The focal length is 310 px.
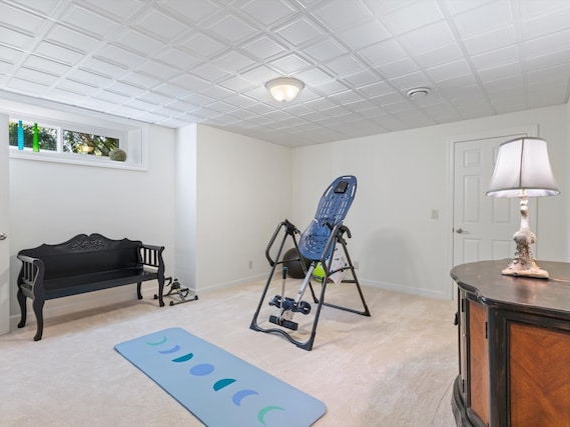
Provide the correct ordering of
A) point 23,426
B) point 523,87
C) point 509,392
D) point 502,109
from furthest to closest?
point 502,109
point 523,87
point 23,426
point 509,392

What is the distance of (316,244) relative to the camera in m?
3.38

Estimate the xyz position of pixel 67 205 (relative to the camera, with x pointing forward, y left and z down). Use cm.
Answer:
(344, 249, -9)

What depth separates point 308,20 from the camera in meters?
1.91

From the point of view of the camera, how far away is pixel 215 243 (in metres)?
4.50

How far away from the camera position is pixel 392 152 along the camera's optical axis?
4662 millimetres

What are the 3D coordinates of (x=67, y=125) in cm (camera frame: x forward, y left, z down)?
(358, 258, -105)

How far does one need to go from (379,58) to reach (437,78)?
72 cm

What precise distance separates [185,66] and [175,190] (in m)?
2.34

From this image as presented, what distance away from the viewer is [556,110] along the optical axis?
3.48 meters

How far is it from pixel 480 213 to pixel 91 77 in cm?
450

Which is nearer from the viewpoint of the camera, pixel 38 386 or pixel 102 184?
pixel 38 386

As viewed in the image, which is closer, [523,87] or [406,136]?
[523,87]

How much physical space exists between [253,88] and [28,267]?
2770 millimetres

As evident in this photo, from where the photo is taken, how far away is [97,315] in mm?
3350

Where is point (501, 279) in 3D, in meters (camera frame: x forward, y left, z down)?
(1.64, -1.11, 0.34)

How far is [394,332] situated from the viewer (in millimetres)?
3029

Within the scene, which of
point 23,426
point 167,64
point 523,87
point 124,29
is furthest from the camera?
point 523,87

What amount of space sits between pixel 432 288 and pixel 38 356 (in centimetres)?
441

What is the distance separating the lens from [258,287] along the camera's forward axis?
4.66m

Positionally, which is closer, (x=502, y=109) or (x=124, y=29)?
(x=124, y=29)

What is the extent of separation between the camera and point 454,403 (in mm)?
1780

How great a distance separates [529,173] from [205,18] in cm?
200
